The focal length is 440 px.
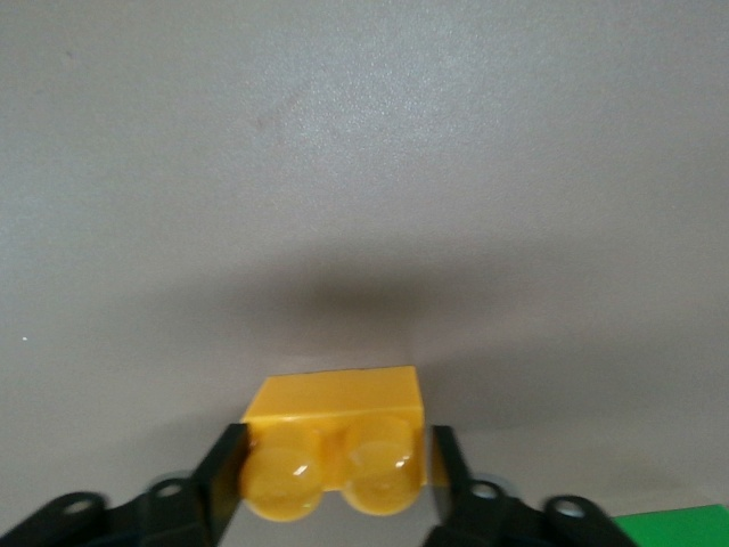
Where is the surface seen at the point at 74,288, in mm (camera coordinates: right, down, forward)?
(-120, 4, 179)

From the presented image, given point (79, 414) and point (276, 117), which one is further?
point (79, 414)

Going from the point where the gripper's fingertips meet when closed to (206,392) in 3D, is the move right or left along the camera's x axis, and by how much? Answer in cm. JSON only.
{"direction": "left", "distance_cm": 5.8}

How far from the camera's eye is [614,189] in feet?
0.554

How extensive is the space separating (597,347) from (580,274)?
0.106ft

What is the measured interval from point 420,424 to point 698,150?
0.146m

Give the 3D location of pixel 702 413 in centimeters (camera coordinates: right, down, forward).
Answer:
(14.2, 5.7, 18.6)

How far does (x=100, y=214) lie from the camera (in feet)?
0.568

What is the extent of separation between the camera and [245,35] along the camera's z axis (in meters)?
0.160

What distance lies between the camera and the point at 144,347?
0.183m

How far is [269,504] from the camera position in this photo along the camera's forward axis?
13.3 cm

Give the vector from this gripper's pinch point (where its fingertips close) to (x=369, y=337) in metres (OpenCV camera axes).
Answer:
(0.011, -0.038, 0.017)

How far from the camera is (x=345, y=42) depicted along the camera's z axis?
0.525 feet

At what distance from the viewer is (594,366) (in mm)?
183

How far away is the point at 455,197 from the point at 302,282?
6.8 cm

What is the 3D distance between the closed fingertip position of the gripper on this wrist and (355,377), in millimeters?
26

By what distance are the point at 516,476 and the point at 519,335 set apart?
0.065 metres

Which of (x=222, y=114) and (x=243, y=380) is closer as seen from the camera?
(x=222, y=114)

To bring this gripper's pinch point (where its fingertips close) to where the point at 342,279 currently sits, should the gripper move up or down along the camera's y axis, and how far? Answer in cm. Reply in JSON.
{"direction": "up", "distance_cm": 6.2}

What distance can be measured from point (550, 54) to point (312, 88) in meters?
0.088

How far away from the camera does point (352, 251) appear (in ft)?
0.573

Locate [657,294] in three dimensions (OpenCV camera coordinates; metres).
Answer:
(0.117, 0.006, 0.177)

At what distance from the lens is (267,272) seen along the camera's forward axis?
0.580 ft

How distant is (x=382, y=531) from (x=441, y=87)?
0.190 m
